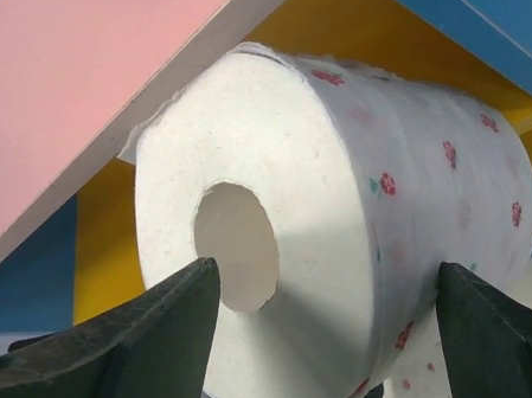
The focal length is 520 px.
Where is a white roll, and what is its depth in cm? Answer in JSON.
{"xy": [334, 177], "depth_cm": 12.0}
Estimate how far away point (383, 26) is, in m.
0.271
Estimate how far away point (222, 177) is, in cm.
14.8
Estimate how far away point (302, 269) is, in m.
0.130
